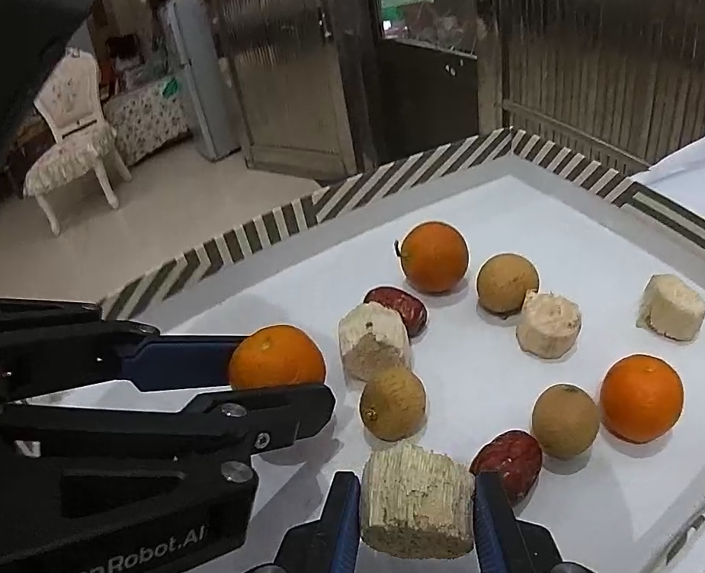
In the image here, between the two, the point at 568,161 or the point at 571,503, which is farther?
the point at 568,161

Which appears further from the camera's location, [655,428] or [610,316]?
[610,316]

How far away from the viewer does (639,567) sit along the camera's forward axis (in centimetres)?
10.8

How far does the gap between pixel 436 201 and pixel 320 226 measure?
0.256 ft

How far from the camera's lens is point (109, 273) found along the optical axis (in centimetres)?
194.6

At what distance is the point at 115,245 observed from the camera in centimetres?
215.7

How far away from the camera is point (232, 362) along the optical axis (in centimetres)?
15.9

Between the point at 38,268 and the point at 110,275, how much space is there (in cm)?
74.7

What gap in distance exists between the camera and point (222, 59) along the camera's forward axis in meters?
2.126

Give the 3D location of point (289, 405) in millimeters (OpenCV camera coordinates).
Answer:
(-19, 35, 137)

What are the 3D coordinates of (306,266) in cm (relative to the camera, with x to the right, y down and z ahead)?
(-2.5, -1.1, 25.7)

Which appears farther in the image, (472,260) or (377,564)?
(472,260)

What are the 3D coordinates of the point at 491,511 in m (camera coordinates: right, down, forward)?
(0.030, 0.049, 0.091)

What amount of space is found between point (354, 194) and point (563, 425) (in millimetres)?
169

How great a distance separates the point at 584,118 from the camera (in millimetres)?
850

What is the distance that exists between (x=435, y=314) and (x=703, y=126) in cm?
71.8

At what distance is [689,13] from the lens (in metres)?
0.513

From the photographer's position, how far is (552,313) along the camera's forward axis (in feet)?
0.589

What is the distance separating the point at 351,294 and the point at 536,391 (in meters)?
0.102

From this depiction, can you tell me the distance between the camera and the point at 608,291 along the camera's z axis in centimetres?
20.6

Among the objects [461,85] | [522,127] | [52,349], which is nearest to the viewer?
[52,349]

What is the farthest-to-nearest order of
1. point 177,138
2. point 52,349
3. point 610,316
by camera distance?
point 177,138
point 610,316
point 52,349

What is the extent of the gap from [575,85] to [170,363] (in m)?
0.960
